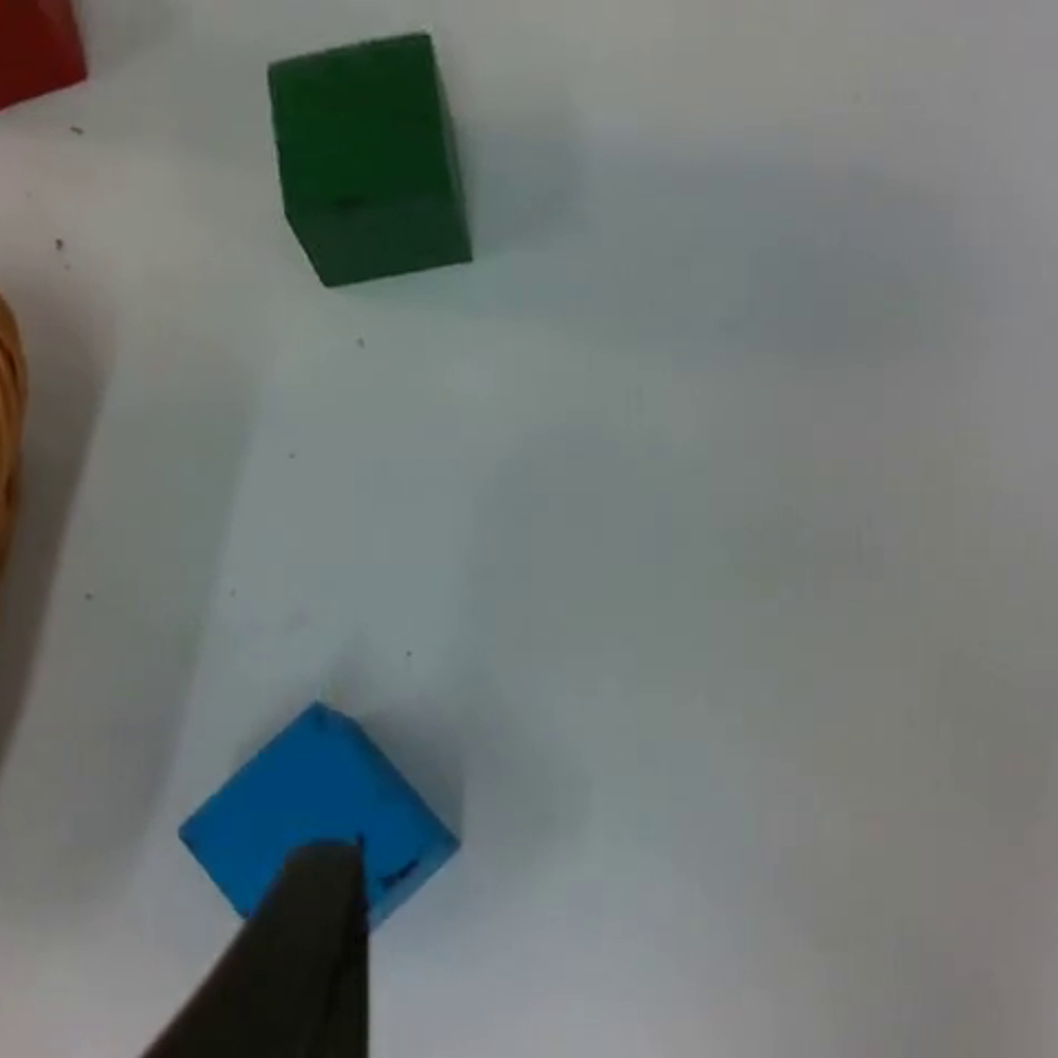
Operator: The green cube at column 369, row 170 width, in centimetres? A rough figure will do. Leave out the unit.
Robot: 5
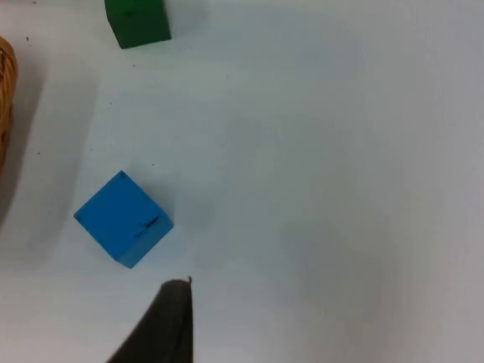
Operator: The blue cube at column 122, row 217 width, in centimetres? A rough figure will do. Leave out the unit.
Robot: 6
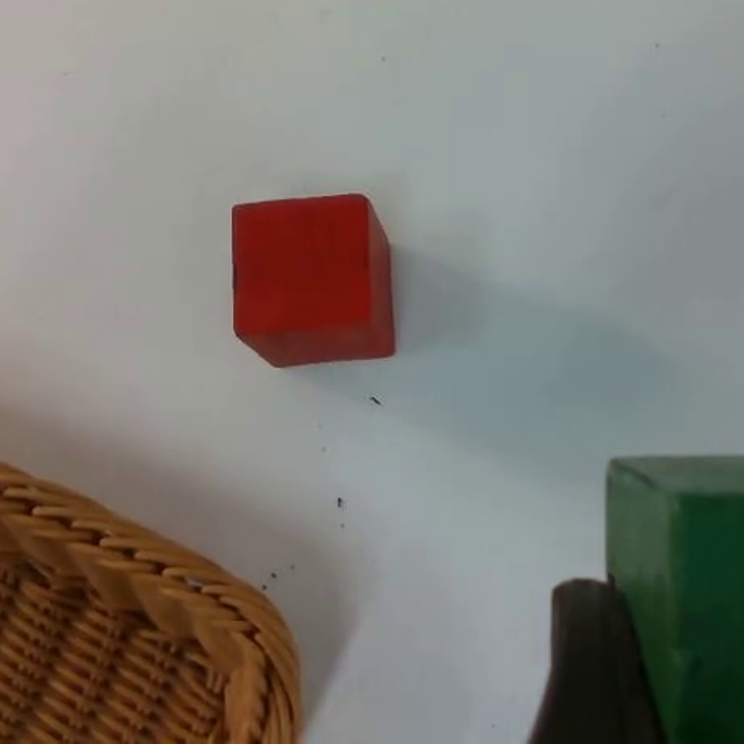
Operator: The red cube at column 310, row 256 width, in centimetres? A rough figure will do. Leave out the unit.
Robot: 6
